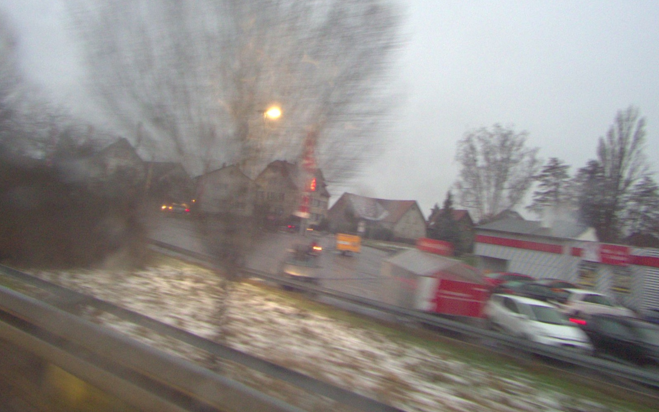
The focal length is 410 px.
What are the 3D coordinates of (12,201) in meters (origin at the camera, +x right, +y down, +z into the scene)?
(-12.18, -0.17, 15.06)

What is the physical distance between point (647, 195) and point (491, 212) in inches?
1296

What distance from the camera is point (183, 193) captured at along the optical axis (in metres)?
5.86

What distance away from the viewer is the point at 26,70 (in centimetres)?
1210

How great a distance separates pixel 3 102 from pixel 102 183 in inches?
271

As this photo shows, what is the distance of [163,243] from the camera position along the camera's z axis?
2254 cm

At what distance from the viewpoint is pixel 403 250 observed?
1916cm

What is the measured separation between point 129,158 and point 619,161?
91.4m

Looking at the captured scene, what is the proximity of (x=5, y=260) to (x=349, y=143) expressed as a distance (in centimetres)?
1593

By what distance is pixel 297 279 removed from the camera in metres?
17.9

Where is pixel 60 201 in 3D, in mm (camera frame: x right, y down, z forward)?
(-12458, -227, 18243)

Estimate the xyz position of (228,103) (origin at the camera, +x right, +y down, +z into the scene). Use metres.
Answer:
(-1.27, -1.23, 5.04)

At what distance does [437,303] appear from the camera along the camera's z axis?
46.3 feet

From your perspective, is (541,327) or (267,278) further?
(267,278)

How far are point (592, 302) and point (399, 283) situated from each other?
1006 cm

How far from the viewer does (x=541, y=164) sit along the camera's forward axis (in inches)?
2628

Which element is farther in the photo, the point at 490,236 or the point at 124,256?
the point at 490,236

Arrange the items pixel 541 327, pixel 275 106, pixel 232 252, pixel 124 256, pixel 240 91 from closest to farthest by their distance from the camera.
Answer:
pixel 240 91 → pixel 275 106 → pixel 232 252 → pixel 541 327 → pixel 124 256

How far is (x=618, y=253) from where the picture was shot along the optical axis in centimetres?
3287

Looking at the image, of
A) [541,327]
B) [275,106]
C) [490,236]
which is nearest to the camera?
[275,106]

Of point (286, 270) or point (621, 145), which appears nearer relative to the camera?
point (286, 270)

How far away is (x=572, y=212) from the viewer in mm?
68049

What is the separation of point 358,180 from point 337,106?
199 centimetres
